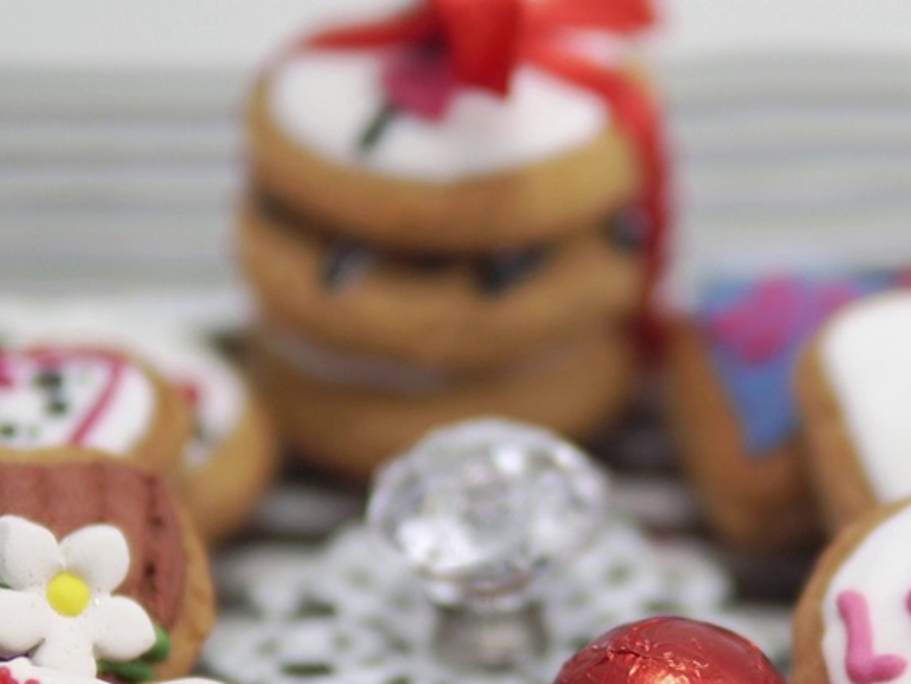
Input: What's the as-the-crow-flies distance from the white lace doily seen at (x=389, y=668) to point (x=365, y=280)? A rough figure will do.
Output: The segment joining the white lace doily seen at (x=389, y=668) and point (x=365, y=280) has a length of 5cm.
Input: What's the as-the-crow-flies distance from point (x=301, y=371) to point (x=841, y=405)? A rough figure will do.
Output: The segment joining point (x=301, y=371) and point (x=841, y=405) has a length of 8cm.
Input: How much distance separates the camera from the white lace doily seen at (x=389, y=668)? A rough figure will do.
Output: From where the picture was taken, the white lace doily seen at (x=389, y=668) is about 31cm away.
